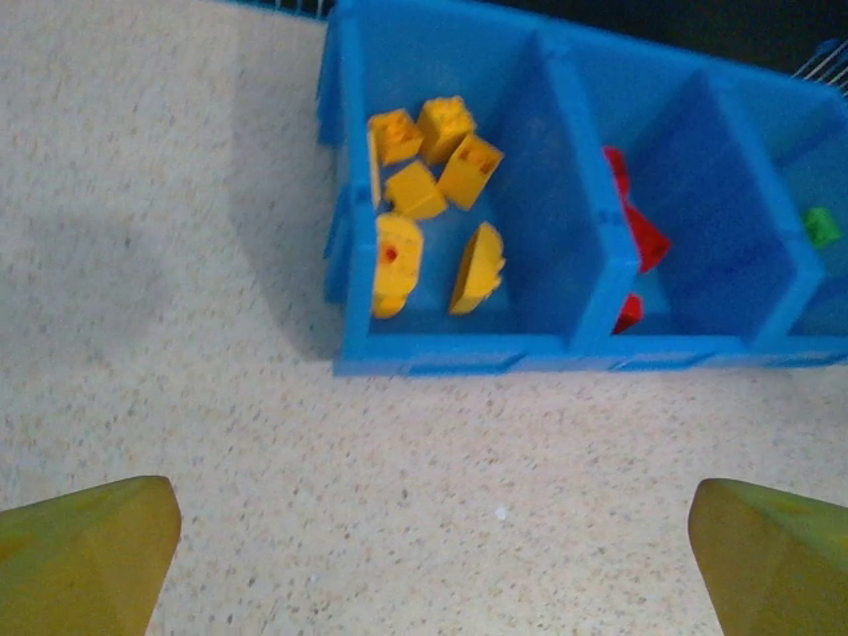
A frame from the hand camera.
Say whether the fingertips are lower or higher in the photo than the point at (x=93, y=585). higher
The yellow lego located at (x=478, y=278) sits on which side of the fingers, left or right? right
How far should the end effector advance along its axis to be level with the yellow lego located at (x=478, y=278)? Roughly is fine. 26 cm
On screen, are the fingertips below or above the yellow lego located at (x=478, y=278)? below
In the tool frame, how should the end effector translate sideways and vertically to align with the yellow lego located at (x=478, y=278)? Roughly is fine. right 3 cm, then down 6 cm
